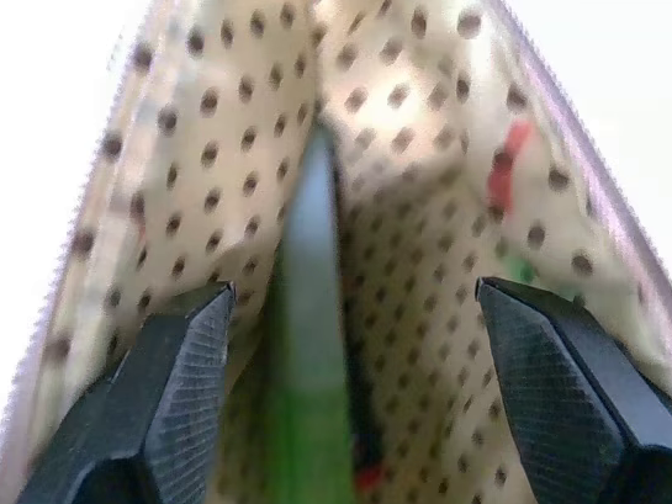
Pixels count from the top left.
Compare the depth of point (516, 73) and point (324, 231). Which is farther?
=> point (324, 231)
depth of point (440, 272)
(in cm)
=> 13.7cm
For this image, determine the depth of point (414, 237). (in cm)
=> 14.0cm
